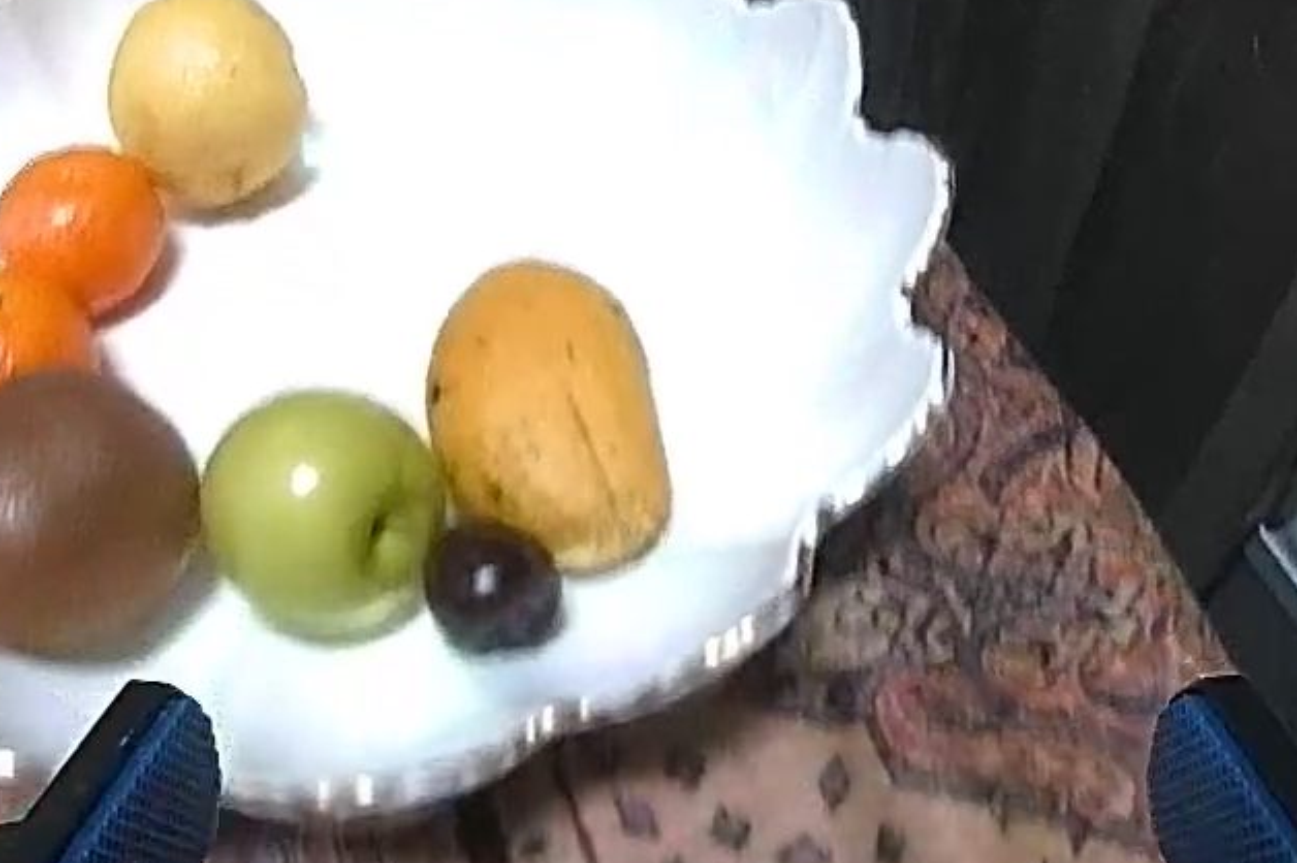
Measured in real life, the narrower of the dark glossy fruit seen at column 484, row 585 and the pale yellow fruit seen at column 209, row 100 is the dark glossy fruit.
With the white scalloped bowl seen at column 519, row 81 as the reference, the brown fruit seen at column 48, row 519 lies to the left in the picture.
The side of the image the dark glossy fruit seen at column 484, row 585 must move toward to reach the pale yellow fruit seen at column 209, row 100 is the left.
